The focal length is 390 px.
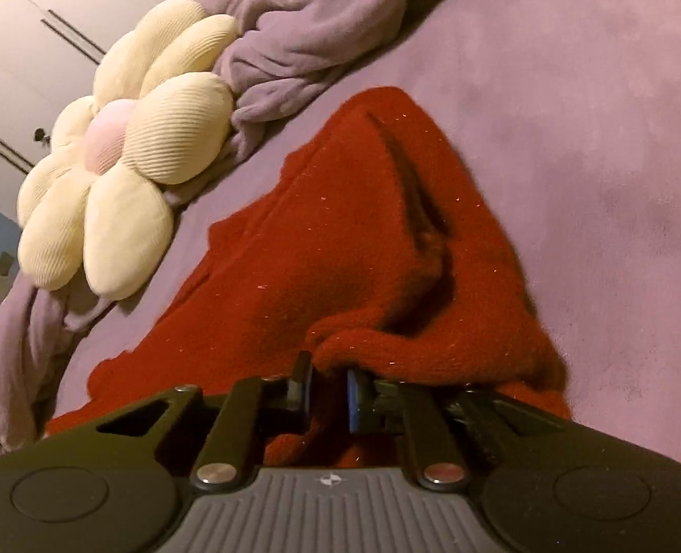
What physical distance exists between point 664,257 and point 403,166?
0.341ft

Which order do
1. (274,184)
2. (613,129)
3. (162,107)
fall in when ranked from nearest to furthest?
(613,129) < (274,184) < (162,107)

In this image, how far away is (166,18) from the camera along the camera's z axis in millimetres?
488

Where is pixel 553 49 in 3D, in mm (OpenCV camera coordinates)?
(127, -133, 174)

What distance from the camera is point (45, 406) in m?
0.593

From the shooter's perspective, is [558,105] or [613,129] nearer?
[613,129]

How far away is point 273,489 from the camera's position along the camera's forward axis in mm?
54

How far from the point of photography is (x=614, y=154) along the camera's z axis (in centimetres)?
12.7

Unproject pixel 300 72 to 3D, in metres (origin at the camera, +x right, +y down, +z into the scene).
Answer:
(-0.039, -0.204, 0.349)

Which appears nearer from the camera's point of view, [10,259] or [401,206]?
[401,206]

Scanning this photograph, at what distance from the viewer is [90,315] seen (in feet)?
1.718

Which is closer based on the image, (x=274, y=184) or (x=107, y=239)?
(x=274, y=184)

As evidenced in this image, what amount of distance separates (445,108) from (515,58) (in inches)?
2.28

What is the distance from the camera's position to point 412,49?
0.904 ft

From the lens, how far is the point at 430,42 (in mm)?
262

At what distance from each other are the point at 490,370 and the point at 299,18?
37.3 cm

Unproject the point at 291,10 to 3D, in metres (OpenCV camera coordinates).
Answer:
(-0.051, -0.284, 0.340)

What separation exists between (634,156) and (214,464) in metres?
0.176

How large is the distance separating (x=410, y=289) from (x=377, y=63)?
27.2 centimetres

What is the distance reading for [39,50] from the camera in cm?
128.5

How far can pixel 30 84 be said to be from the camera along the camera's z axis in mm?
1379

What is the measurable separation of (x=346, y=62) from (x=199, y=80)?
0.176 m

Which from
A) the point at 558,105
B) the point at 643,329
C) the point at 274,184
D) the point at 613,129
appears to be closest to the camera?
the point at 643,329
